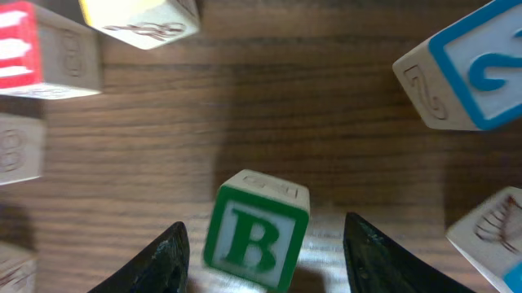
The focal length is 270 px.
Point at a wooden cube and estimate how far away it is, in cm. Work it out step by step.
Position in the image: (459, 72)
Opposite edges: (451, 25), (506, 122)
Size in pixels = sqrt((506 - 451)**2 + (122 - 25)**2) = 112 px
Actual size ~ 3.0 cm
Depth = focal length * actual size / size in pixels = 270 * 3.0 / 112 = 7.2 cm
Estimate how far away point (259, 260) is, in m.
0.083
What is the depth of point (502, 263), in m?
0.074
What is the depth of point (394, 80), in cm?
10.2
